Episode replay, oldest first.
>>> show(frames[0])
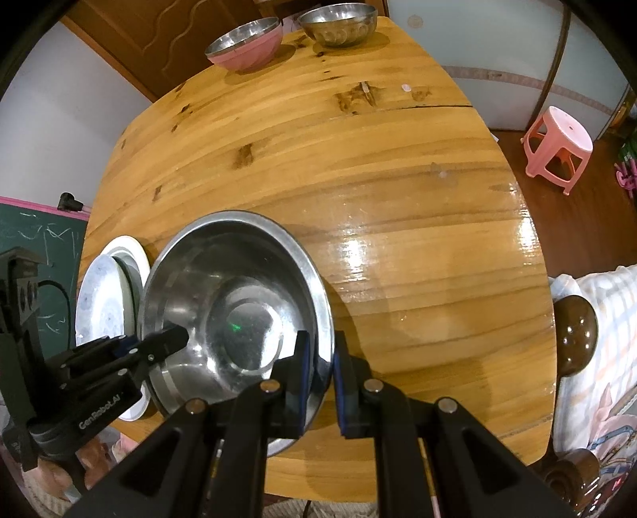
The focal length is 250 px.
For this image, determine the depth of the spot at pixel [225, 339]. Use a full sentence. The camera's distance to the spot at pixel [225, 339] comes out to 0.171 m.
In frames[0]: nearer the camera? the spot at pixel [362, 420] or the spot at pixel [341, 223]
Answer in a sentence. Comparing the spot at pixel [362, 420] with the spot at pixel [341, 223], the nearer to the camera is the spot at pixel [362, 420].
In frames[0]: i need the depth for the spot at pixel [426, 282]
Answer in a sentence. The spot at pixel [426, 282] is at a depth of 0.148 m.
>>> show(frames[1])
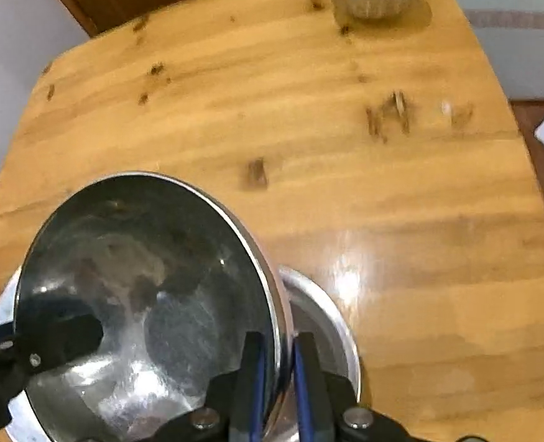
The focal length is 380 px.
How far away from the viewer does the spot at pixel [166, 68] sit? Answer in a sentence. The z-distance from the camera to the spot at pixel [166, 68] is 0.440 m.
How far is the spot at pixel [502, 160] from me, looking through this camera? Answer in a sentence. The camera sees the spot at pixel [502, 160] at a depth of 0.272 m.
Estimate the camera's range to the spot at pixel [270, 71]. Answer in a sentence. The image puts the spot at pixel [270, 71] at a depth of 0.384 m.
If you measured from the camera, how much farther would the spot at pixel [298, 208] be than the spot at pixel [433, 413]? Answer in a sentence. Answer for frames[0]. The spot at pixel [298, 208] sits deeper in the scene than the spot at pixel [433, 413], by 0.120 m.
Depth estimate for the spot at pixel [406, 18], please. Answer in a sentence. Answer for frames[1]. In camera coordinates, the spot at pixel [406, 18] has a depth of 0.368 m.
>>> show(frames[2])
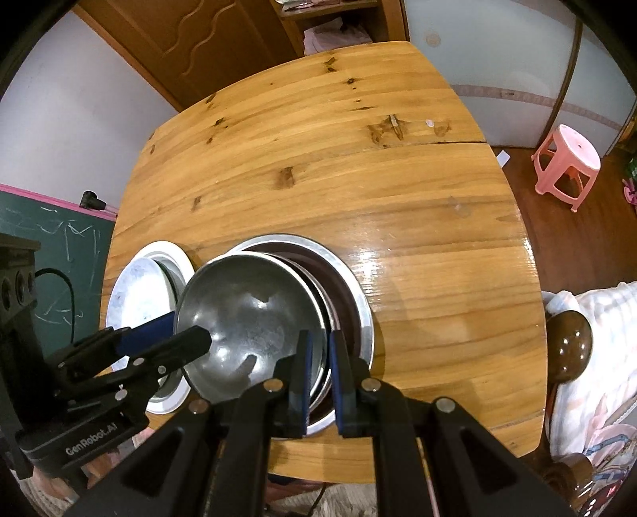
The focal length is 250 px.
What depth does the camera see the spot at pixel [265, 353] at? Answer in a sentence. The scene depth at the spot at pixel [265, 353] is 0.153 m.
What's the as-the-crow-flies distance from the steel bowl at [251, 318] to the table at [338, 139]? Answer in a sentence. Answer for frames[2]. The straight-line distance between the steel bowl at [251, 318] and the table at [338, 139] is 0.220 m.
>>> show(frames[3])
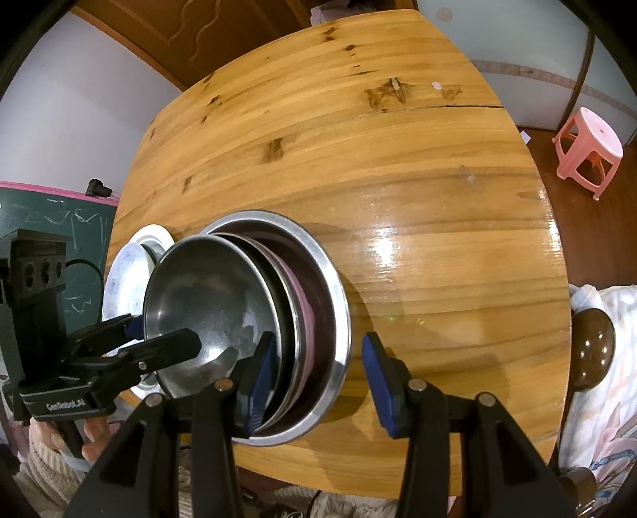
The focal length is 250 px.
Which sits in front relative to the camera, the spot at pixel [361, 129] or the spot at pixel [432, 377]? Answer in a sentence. Between the spot at pixel [361, 129] and the spot at pixel [432, 377], the one more in the foreground is the spot at pixel [432, 377].
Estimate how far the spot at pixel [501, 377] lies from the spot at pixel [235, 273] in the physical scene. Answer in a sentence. Taking depth into account, the spot at pixel [235, 273] and the spot at pixel [501, 377] are 0.185 m apart.
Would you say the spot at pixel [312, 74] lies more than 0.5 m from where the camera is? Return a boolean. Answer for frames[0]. False
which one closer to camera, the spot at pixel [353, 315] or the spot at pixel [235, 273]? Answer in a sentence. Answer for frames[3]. Of the spot at pixel [353, 315] and the spot at pixel [235, 273], the shallower in depth is the spot at pixel [235, 273].
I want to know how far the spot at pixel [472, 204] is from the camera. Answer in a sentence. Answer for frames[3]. The image puts the spot at pixel [472, 204] at a depth of 0.145 m.
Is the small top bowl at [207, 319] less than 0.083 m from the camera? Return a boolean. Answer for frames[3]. False
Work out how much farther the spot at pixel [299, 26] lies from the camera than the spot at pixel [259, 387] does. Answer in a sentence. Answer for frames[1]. The distance from the camera to the spot at pixel [299, 26] exceeds that to the spot at pixel [259, 387] by 0.317 m.
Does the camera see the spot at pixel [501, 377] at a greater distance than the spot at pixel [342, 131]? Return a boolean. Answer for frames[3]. False
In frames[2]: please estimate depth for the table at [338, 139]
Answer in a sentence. Relative to the camera, the table at [338, 139] sits at a depth of 0.252 m.
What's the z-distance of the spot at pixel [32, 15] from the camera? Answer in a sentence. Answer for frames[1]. Seen from the camera, the spot at pixel [32, 15] lies at a depth of 1.113 m.
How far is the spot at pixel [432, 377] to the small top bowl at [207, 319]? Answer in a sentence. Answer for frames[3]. Taking depth into account, the spot at pixel [432, 377] and the small top bowl at [207, 319] are 0.152 m apart.
